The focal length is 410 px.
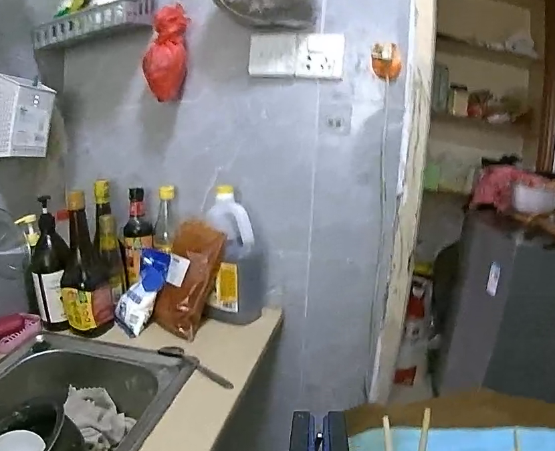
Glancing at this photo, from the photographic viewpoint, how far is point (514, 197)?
1335mm

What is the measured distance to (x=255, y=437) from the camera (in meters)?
0.916

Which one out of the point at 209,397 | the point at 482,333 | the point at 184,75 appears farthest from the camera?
the point at 482,333

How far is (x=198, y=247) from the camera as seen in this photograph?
2.397 feet

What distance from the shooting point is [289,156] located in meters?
0.771

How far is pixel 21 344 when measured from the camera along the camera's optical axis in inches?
25.57

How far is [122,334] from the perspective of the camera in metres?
0.709

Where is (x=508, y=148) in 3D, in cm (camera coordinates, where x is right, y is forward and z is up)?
(115.6, 185.8, 45.4)

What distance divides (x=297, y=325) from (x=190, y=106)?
1.644 feet

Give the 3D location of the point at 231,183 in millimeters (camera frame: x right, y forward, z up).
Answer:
(-90, 805, 85)

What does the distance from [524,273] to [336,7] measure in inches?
34.52

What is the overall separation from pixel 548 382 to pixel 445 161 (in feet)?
3.946

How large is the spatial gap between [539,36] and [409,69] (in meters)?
1.602

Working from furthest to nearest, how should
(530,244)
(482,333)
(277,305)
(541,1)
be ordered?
1. (541,1)
2. (482,333)
3. (530,244)
4. (277,305)

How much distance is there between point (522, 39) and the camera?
1663 millimetres

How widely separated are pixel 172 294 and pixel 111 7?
56.6 centimetres

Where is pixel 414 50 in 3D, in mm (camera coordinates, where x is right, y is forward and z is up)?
(241, 688, 337)

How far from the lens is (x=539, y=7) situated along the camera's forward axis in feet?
5.289

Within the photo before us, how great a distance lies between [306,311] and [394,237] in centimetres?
23.4

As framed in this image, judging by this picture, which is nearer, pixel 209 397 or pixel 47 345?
pixel 209 397

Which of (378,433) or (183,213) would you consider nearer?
(378,433)

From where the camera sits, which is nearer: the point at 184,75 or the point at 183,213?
the point at 184,75

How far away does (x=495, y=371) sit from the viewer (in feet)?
3.654
